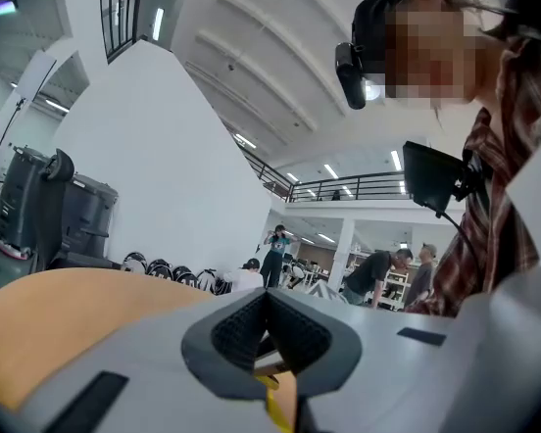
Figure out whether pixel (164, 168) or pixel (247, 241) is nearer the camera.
pixel (164, 168)
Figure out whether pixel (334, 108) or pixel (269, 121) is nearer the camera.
pixel (334, 108)
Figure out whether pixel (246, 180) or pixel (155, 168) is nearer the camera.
pixel (155, 168)
